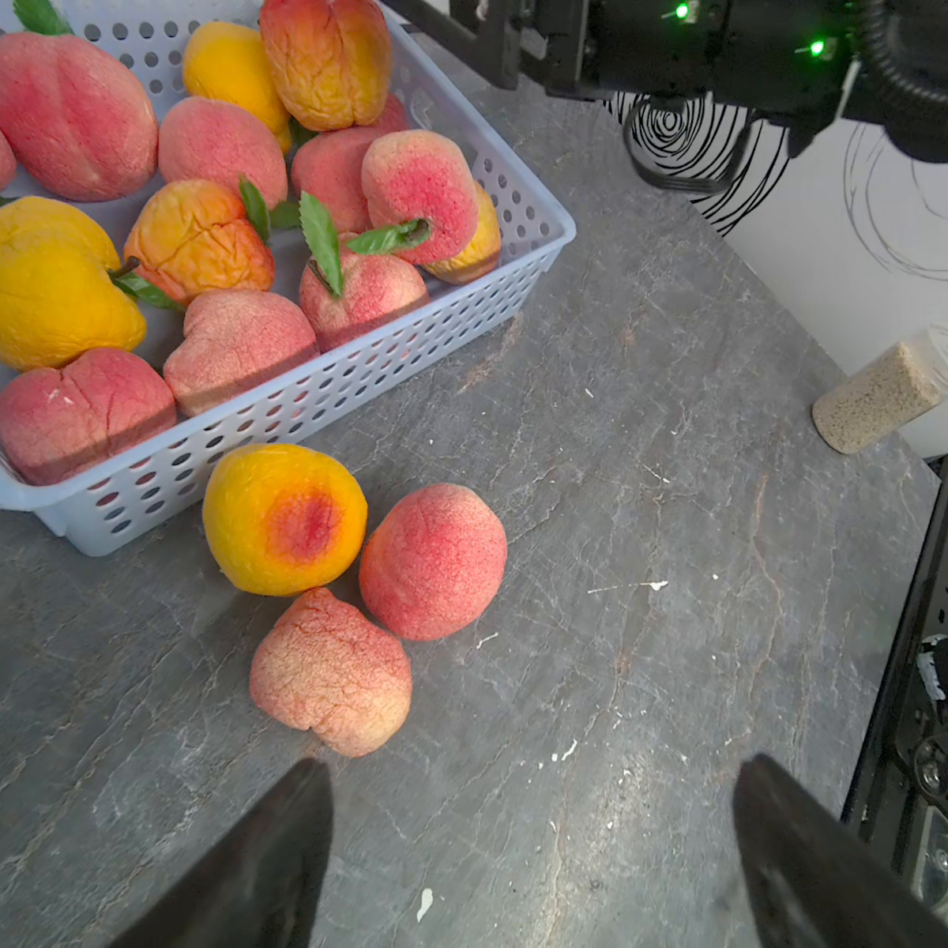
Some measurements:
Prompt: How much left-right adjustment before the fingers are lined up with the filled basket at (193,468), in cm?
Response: About 15.5 cm left, I think.

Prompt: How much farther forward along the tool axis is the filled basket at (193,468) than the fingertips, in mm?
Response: Roughly 156 mm ahead of the tips.

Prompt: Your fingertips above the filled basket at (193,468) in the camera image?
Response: No.

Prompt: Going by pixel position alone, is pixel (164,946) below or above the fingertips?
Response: Pixel (164,946) appears below the fingertips in the 2D image.

